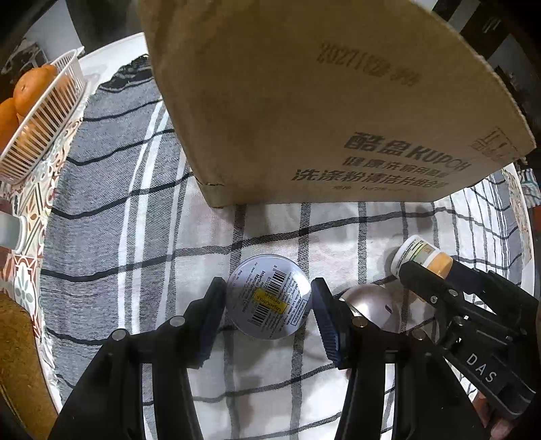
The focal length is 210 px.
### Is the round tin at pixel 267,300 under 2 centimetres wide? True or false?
false

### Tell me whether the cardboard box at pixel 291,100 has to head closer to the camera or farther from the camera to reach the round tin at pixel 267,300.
farther

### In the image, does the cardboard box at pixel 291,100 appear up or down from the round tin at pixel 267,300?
up

